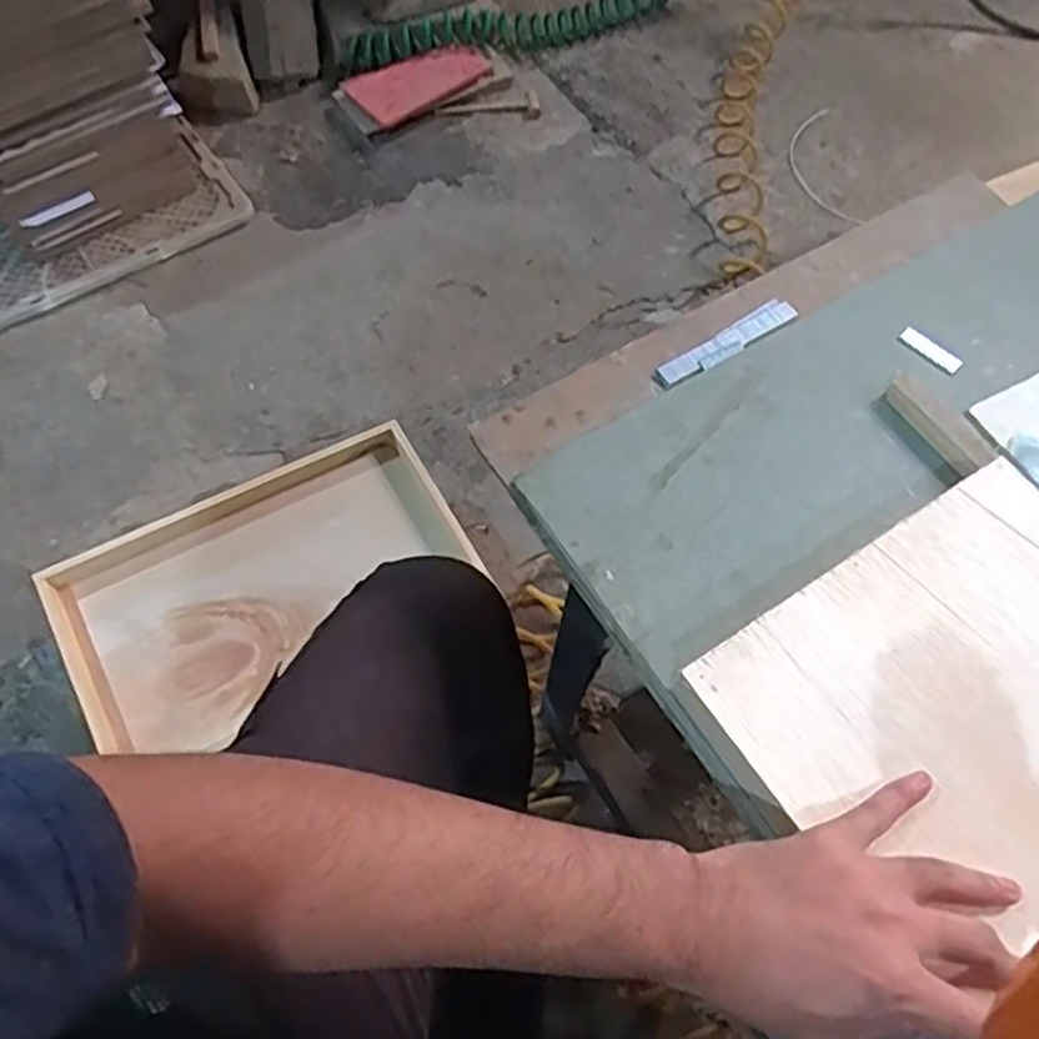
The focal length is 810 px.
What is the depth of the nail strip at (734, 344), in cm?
56.3
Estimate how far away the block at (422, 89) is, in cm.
131.6
